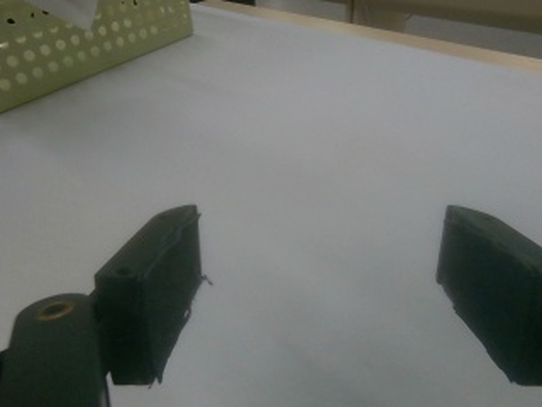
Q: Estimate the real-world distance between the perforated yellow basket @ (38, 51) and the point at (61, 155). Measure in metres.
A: Estimated: 0.133 m.
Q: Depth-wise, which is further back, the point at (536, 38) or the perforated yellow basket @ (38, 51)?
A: The point at (536, 38).
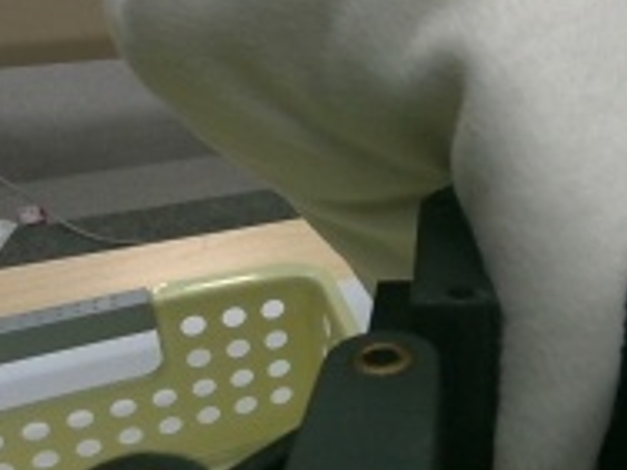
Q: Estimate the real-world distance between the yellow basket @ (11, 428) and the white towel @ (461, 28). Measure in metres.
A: Estimated: 0.270 m.
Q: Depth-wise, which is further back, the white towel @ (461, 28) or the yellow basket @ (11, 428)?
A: The yellow basket.
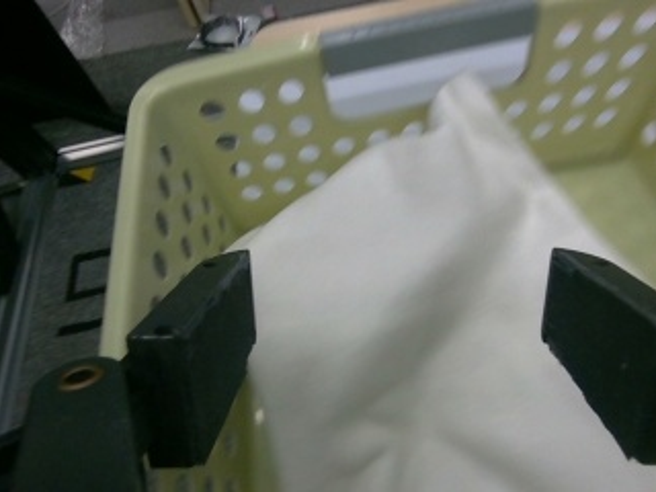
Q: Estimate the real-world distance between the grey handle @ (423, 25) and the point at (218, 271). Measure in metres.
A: Estimated: 0.115 m.
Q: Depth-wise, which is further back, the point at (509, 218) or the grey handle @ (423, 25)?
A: The point at (509, 218).
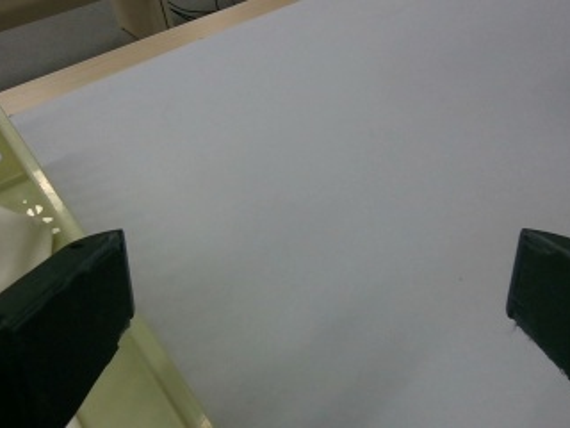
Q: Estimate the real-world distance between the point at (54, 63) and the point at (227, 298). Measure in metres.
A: Estimated: 2.148 m.
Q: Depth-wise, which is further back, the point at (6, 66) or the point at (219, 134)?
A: The point at (6, 66).
